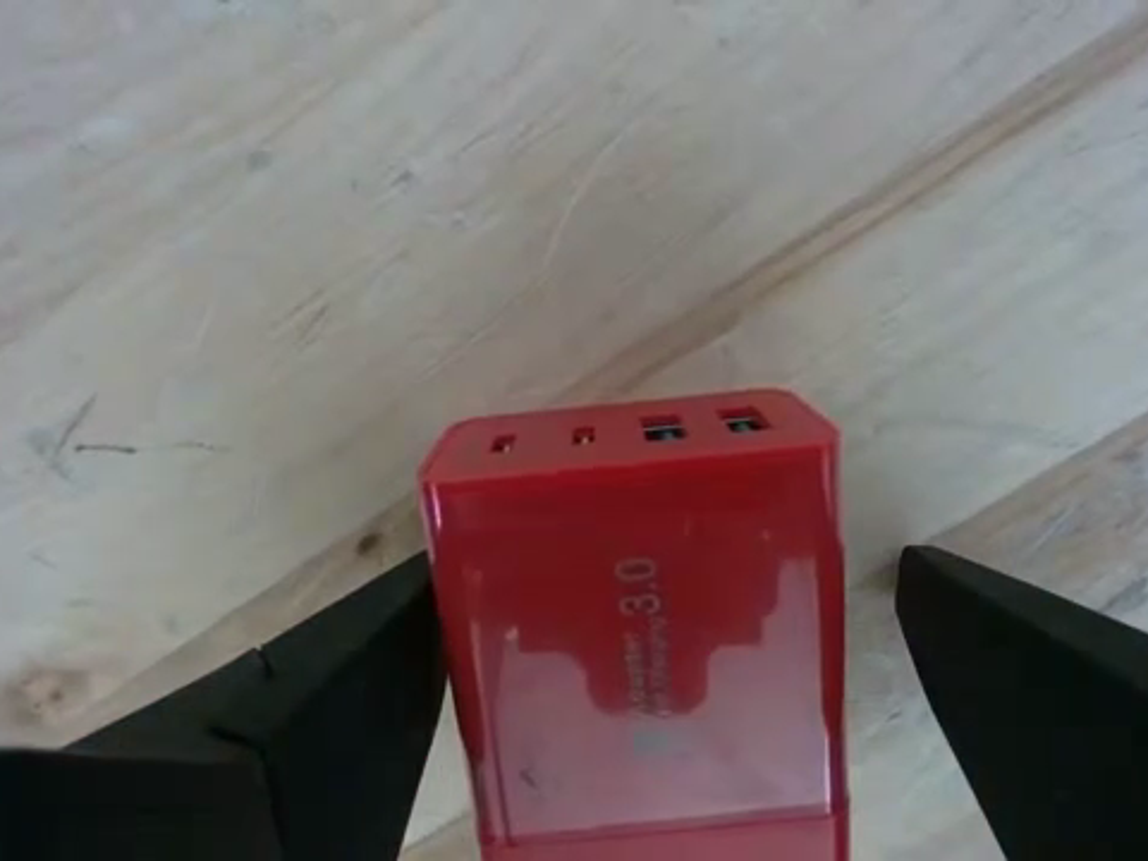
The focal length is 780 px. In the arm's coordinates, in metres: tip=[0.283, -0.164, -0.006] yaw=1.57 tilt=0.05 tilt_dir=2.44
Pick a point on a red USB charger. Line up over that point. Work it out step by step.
Red USB charger: at (637, 627)
Where the gripper would land: (673, 573)
Error right in the picture ≈ -0.006 m
Error up in the picture ≈ 0.005 m (measured in the arm's xy plane; from this camera angle, the point appears below the landing spot)
Picture right, in the arm's axes = (cos(yaw), sin(yaw)) = (cos(1.57), sin(1.57)) = (0.001, 1.000)
Picture up, in the arm's axes = (-sin(yaw), cos(yaw)) = (-1.000, 0.001)
Move = error right × picture right + error up × picture up = -0.006 × (0.001, 1.000) + 0.005 × (-1.000, 0.001) = (-0.005, -0.006) m
New position = tip + move = (0.283, -0.164) + (-0.005, -0.006) = (0.278, -0.170) m
Length of the move = √((-0.005)² + (-0.006)²) = 0.008 m
Lined up to begin with (within 0.02 m)? 0.008 < 0.02, so yes
